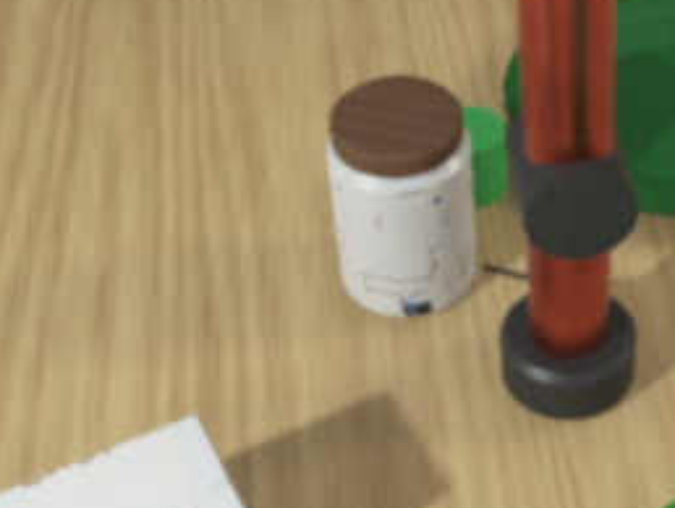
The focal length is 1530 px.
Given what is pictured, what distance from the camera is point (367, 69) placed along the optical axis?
3.261 feet

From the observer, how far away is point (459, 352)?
81.4cm

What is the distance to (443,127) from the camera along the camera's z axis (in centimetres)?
76.7

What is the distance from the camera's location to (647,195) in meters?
0.866

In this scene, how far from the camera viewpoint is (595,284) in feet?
2.378

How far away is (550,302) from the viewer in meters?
0.733

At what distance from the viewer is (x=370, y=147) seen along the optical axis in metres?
0.761
